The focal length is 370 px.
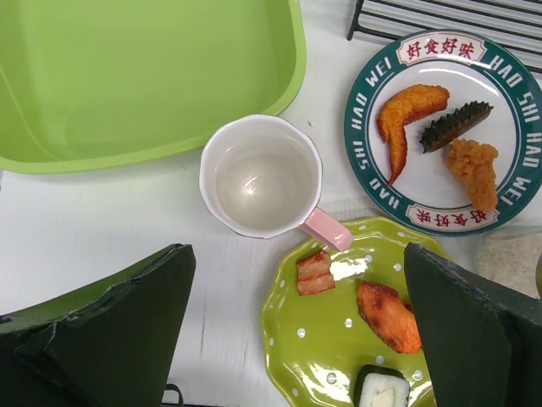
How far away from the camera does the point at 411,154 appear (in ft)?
1.146

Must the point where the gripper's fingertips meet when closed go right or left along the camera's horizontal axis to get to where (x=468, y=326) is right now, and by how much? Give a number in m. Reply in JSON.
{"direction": "right", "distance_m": 0.039}

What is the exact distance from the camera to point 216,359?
344mm

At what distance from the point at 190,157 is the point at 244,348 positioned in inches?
7.46

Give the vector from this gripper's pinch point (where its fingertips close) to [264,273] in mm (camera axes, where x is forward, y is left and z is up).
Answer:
(202, 16, -46)

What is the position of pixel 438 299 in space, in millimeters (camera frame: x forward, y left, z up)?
(108, -51, -29)

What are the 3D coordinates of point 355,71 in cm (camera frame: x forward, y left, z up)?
(36.9, -8.6, 13.4)

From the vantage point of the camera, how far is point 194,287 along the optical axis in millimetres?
353

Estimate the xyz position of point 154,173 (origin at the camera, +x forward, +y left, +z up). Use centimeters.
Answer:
(36.9, 11.3, 2.9)

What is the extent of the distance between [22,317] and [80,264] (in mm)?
314

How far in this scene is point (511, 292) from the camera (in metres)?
0.089

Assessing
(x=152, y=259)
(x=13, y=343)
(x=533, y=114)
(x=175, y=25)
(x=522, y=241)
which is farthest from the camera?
(x=175, y=25)

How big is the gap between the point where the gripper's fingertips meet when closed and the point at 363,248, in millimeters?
207

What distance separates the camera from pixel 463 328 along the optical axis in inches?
3.56

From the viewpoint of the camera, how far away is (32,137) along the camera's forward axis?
0.362 meters

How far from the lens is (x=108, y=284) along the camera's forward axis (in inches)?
4.00

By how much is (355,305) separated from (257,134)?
7.12 inches

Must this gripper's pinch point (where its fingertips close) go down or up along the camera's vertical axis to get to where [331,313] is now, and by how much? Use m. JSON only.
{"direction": "down", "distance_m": 0.081}

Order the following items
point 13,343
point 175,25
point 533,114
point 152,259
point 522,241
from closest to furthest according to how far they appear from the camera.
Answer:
point 13,343 → point 152,259 → point 522,241 → point 533,114 → point 175,25

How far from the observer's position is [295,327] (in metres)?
0.334

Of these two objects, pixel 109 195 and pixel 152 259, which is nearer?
pixel 152 259

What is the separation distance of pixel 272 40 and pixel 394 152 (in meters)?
0.163

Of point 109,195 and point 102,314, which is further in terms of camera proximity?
point 109,195

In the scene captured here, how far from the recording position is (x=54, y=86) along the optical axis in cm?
38.6

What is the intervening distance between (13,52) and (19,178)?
11.9 centimetres

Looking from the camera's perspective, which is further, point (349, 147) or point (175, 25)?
point (175, 25)
